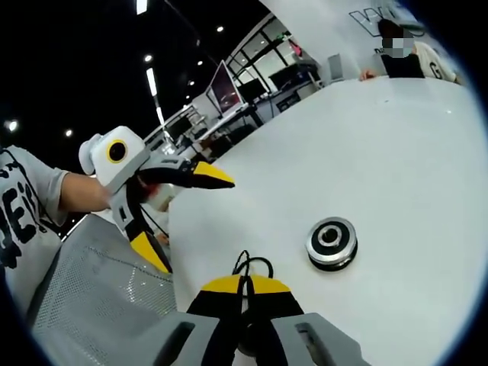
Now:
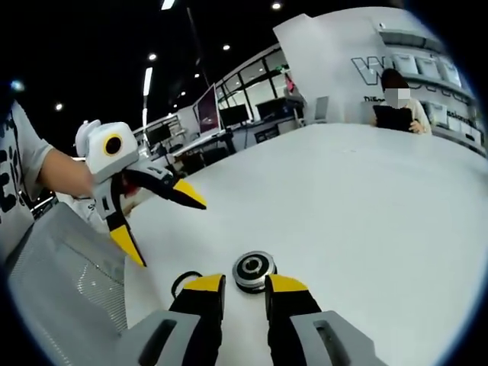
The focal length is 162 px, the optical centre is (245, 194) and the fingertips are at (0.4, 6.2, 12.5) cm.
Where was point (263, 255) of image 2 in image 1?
[340, 222]
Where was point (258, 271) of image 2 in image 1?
[339, 242]
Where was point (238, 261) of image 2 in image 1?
[311, 233]
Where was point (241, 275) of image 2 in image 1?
[318, 250]
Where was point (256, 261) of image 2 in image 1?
[334, 230]
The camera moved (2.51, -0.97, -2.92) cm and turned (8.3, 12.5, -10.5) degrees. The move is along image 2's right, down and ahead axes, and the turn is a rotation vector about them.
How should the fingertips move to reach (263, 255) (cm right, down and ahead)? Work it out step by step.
Match in image 1: (340, 222)
Lens distortion: too large to triangulate
Depth by eye ≈ 15.1 cm
Right of the camera ≈ 1.8 cm
Down from the camera ≈ 6.0 cm
From the fingertips = (right, down, depth) - fingertips = (1.8, 6.0, 15.1) - (0.4, 6.2, 12.5) = (1.4, -0.2, 2.6) cm
Between the fingers? no
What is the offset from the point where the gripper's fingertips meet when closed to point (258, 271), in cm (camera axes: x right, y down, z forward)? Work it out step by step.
Match in image 1: (339, 242)
Lens distortion: too large to triangulate
Depth by eye ≈ 13.6 cm
Right of the camera ≈ 1.2 cm
Down from the camera ≈ 7.0 cm
From the fingertips = (right, down, depth) - fingertips = (1.2, 7.0, 13.6) - (0.4, 6.2, 12.5) = (0.8, 0.8, 1.1) cm
Between the fingers? maybe
